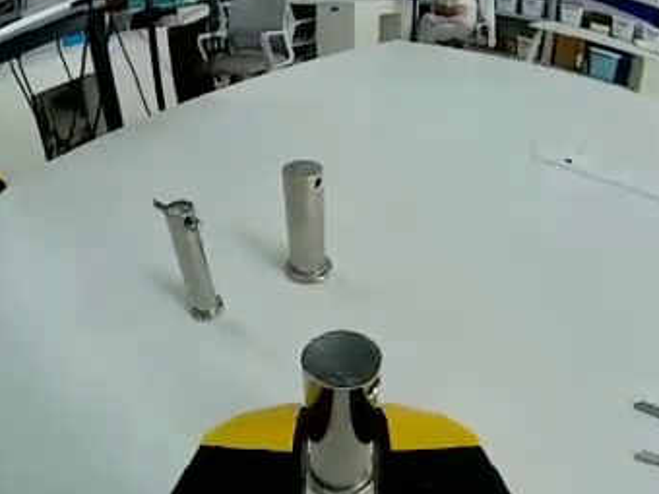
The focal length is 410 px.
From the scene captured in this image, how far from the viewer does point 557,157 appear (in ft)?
1.189

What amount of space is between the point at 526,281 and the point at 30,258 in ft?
1.082

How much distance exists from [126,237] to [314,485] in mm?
209

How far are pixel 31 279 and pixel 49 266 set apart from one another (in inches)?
0.67

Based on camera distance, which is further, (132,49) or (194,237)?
(132,49)

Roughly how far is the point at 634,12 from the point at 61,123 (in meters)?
5.355

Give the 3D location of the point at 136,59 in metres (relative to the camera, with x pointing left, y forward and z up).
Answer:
(0.953, 1.715, 0.922)

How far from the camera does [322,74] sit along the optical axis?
0.623m

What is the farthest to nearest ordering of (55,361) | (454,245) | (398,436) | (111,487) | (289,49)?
(289,49)
(454,245)
(55,361)
(111,487)
(398,436)

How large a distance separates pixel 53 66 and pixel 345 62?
157.8 centimetres

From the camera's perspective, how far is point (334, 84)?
0.572 meters

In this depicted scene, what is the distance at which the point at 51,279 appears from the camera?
0.728 ft

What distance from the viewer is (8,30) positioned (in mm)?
312

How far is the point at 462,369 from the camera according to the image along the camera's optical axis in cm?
17.4

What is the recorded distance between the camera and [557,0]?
137.57 inches

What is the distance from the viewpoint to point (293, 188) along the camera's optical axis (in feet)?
0.641

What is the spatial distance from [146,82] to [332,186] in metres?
1.913

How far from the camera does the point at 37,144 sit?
1448 millimetres

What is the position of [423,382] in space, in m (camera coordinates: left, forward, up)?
(-0.041, 0.170, -0.060)

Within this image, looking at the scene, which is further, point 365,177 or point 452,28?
point 452,28

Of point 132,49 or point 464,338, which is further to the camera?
point 132,49

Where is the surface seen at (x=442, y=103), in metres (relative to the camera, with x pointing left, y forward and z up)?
(-0.149, 0.497, 0.185)

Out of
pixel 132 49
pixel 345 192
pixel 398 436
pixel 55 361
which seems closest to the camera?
pixel 398 436
